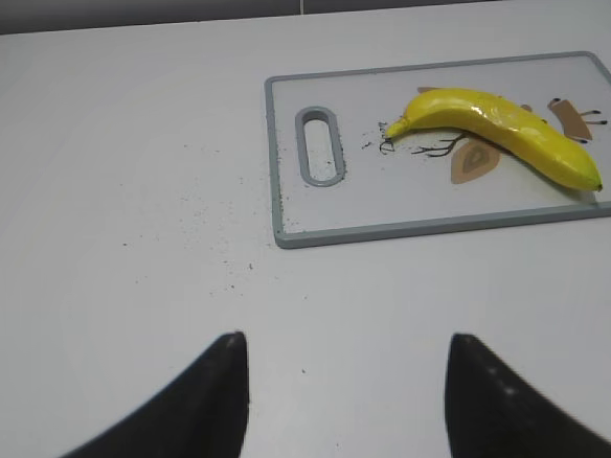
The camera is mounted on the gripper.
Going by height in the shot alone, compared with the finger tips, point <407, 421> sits lower.
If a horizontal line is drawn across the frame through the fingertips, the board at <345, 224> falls above it.
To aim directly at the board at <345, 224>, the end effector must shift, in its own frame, down.
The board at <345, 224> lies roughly 0.308 metres from the fingertips.
